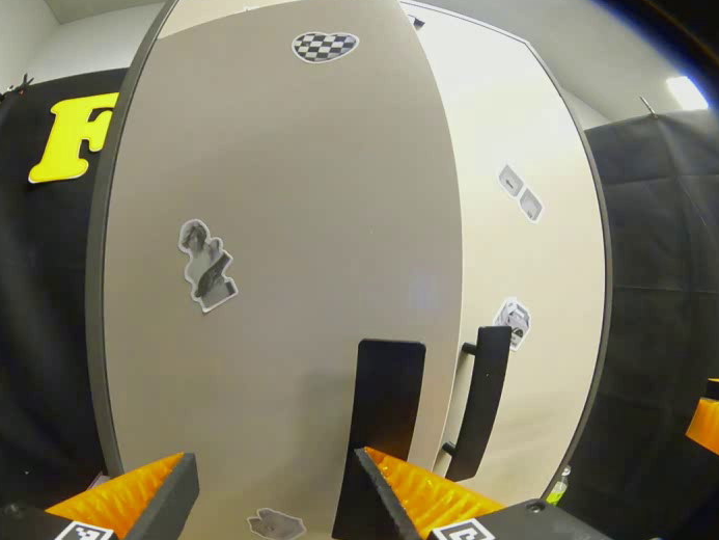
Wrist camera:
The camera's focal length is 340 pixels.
Question: distance camera the surface at <26, 277>
[1] 4.60 m [2] 2.16 m [3] 1.01 m [4] 0.48 m
Answer: [4]

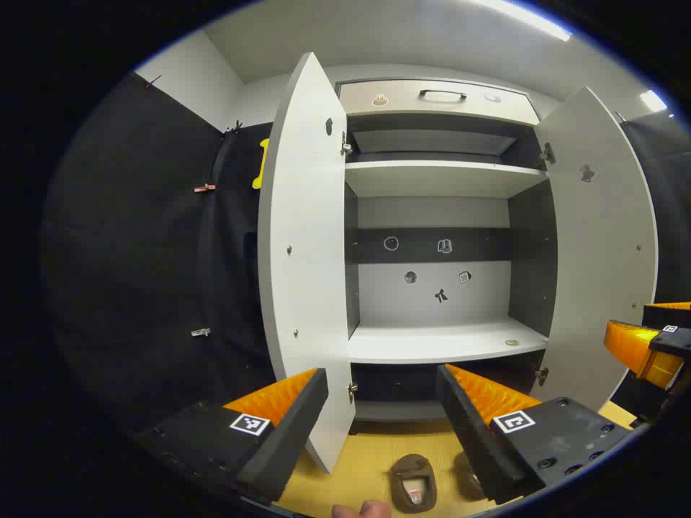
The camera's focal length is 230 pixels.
Question: distance camera the shoe cabinet near <435, 173>
[1] 0.33 m [2] 0.67 m [3] 0.95 m [4] 0.47 m
Answer: [4]

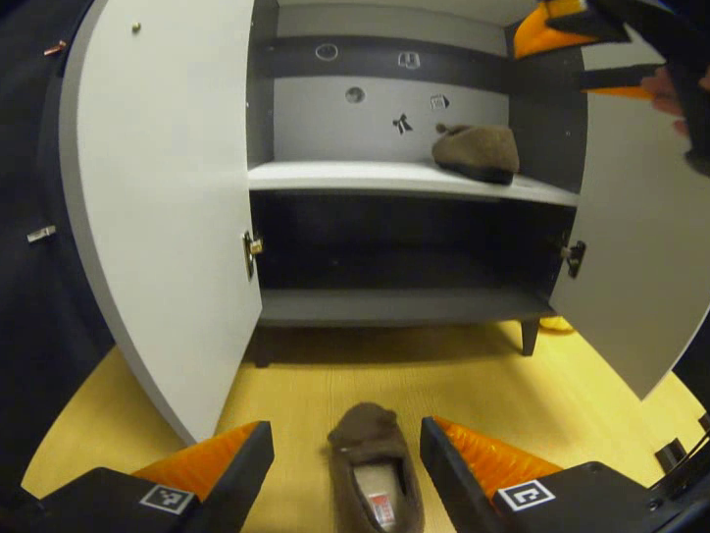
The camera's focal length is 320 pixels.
Question: distance camera the white cabinet near <164, 165>
[1] 0.31 m [2] 0.17 m
Answer: [2]

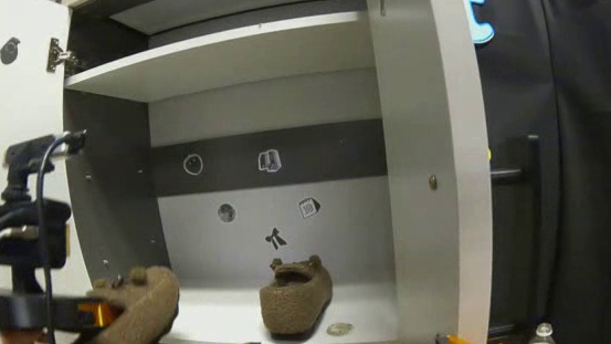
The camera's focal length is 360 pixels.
Question: distance camera the surface at <230, 189>
[1] 1.12 m [2] 0.72 m
Answer: [2]

